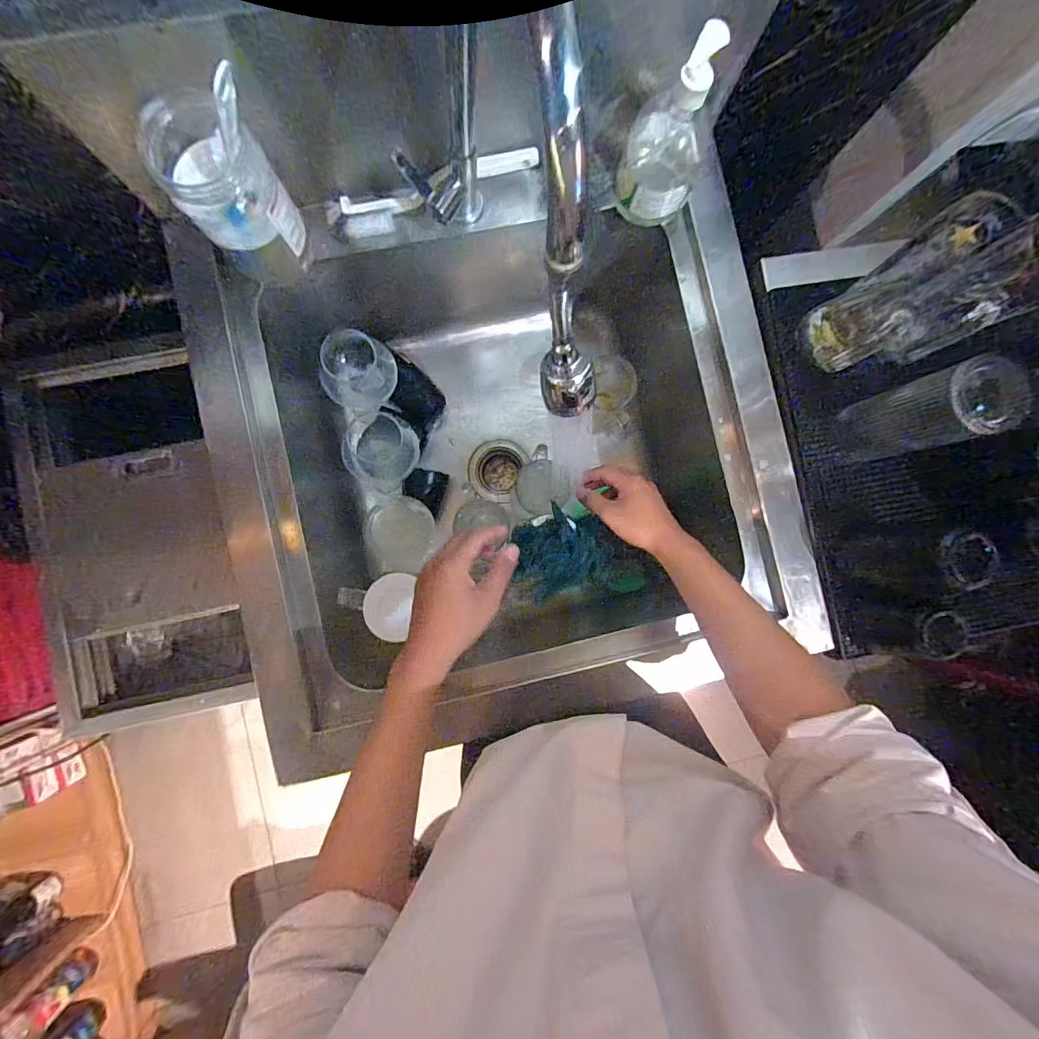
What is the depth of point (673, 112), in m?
0.434
